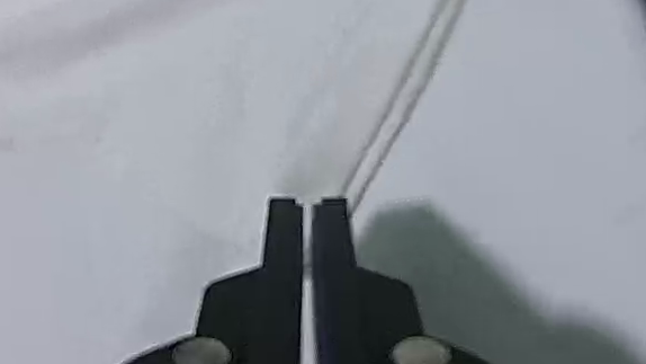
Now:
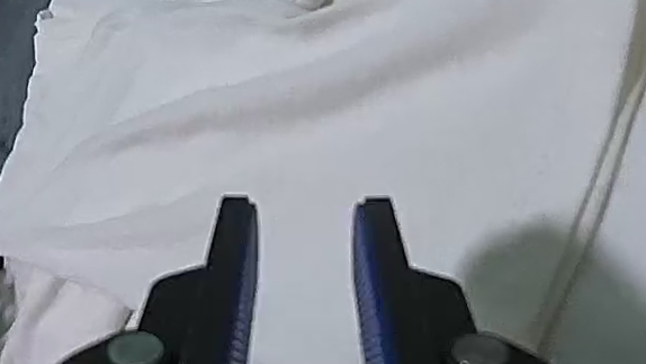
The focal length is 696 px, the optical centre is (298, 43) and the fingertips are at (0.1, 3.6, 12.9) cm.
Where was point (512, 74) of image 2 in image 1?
out of view
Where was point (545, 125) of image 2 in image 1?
out of view
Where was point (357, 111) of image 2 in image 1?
out of view
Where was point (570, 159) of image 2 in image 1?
[407, 4]
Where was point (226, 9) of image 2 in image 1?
out of view
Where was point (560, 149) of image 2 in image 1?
out of view
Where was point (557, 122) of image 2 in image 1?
out of view
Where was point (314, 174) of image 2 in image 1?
[142, 5]
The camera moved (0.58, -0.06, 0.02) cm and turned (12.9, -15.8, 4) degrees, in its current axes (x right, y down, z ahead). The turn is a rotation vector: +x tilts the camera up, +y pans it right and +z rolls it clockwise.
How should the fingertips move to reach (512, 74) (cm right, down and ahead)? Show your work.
Same point in image 1: out of view, so can't triangulate
Depth ≈ 14.7 cm
Right of the camera ≈ 4.7 cm
Down from the camera ≈ 0.7 cm
Offset = (right, down, depth) - fingertips = (4.7, 0.7, 14.7) - (0.1, 3.6, 12.9) = (4.6, -2.9, 1.8) cm
If I closed now, would that point be between the fingertips? no
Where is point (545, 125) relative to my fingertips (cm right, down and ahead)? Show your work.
Same point in image 1: out of view, so can't triangulate
Depth ≈ 13.4 cm
Right of the camera ≈ 5.0 cm
Down from the camera ≈ 1.7 cm
Offset = (right, down, depth) - fingertips = (5.0, 1.7, 13.4) - (0.1, 3.6, 12.9) = (4.9, -1.9, 0.5) cm
If I closed now, would that point be between the fingertips? no
